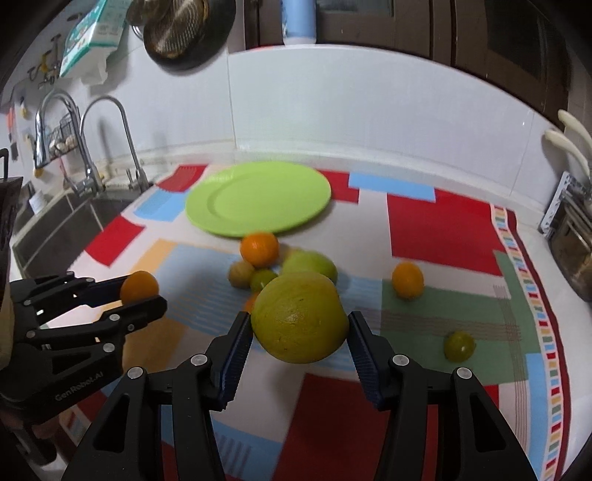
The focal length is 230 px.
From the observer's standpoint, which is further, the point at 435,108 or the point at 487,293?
the point at 435,108

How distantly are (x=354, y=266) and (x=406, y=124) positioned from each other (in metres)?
0.272

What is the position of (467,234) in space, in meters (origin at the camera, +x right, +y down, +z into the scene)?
(0.255, -0.030, 0.278)

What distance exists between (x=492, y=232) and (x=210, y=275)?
0.431 metres

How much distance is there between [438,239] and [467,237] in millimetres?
60

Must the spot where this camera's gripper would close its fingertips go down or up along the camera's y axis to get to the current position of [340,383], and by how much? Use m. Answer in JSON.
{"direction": "down", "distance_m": 0.062}

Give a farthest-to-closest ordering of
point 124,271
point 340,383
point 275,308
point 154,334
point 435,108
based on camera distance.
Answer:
point 435,108 > point 124,271 > point 154,334 > point 340,383 > point 275,308

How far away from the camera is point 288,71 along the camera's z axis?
0.293m

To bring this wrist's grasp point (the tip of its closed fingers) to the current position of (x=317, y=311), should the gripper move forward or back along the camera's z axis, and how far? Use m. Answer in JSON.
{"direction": "back", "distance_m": 0.033}

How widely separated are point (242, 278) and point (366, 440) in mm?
173

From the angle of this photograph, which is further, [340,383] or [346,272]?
[346,272]

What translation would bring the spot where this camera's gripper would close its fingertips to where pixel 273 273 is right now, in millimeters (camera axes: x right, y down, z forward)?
(-25, -19, 72)

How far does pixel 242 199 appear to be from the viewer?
0.334 m

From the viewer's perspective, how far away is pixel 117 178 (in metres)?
0.507

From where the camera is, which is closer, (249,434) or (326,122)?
(249,434)

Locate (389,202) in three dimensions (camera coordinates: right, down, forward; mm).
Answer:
(141, -81, 334)

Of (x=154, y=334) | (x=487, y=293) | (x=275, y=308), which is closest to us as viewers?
(x=275, y=308)

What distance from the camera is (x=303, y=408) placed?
5.45 inches

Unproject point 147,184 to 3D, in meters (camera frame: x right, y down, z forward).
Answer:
(-0.356, -0.163, 0.429)

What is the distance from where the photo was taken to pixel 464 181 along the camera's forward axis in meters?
0.326

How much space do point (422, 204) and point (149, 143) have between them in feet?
2.086

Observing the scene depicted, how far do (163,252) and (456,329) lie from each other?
0.349 metres

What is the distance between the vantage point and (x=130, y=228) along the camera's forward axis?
0.299 metres

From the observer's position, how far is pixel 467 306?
192 millimetres

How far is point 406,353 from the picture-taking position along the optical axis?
16.5 centimetres

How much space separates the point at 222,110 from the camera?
14.42 inches

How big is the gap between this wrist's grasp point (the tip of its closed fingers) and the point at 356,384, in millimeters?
79
